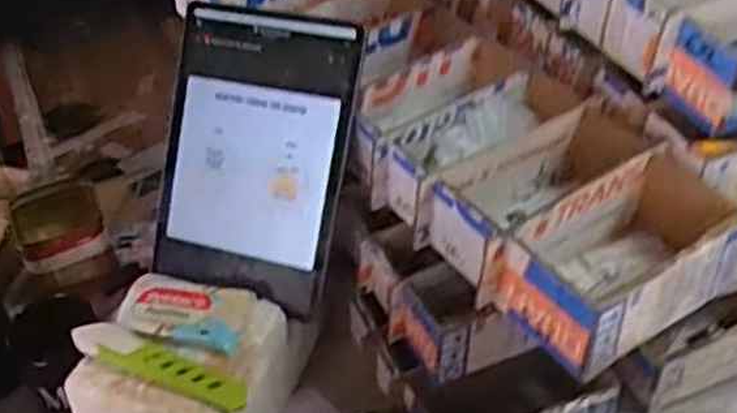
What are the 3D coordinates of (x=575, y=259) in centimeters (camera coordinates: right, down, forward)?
(15.8, 4.2, 69.8)

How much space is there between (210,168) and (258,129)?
60mm

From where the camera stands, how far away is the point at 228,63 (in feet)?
2.516

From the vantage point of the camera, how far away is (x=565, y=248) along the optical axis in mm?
699

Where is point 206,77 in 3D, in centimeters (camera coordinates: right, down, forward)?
(-14.1, -11.2, 77.4)

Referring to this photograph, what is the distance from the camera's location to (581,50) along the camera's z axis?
2.639 ft

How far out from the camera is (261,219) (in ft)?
2.542

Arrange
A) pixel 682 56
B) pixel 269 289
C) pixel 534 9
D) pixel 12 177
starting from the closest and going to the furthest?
1. pixel 682 56
2. pixel 269 289
3. pixel 534 9
4. pixel 12 177

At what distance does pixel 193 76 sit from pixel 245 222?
0.134 meters

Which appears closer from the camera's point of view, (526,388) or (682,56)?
(682,56)

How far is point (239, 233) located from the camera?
0.784 m

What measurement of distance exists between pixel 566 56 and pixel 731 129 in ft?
0.588

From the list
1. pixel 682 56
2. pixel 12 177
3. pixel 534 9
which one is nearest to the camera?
pixel 682 56

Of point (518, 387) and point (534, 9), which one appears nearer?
point (518, 387)

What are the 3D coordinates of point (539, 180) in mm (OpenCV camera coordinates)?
(141, -21, 756)

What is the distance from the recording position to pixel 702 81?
0.702 metres

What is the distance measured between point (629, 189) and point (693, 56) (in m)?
0.106

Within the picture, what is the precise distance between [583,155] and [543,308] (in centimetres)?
18.3

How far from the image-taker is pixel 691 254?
621 millimetres

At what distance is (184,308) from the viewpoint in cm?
72.7

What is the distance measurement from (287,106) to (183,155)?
0.113 meters

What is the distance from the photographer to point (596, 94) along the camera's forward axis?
0.752 metres

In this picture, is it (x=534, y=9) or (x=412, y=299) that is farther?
(x=534, y=9)
